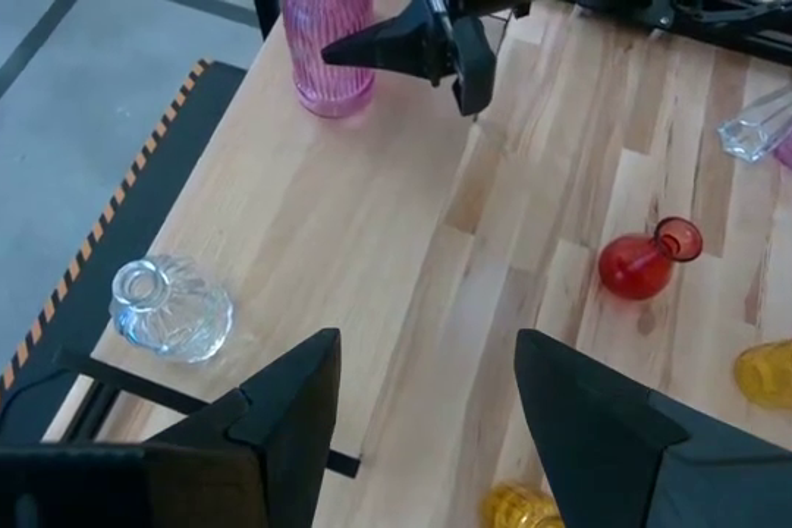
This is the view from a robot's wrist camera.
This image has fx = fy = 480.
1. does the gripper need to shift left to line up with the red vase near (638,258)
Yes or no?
no
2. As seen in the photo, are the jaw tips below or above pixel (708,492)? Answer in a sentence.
The jaw tips appear above pixel (708,492) in the photo.
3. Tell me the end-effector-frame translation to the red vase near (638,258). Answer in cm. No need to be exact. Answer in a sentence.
The gripper should go 23 cm right, 9 cm down and 33 cm forward.
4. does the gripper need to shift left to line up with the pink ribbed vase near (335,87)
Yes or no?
yes
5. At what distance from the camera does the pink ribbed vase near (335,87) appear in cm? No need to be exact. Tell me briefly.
Depth: 37 cm.
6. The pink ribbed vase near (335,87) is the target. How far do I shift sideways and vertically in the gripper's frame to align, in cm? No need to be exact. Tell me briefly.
You'd move 5 cm left and 6 cm up.
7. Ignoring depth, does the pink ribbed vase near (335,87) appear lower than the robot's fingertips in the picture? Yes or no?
No.
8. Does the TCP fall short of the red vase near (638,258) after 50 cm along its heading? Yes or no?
no
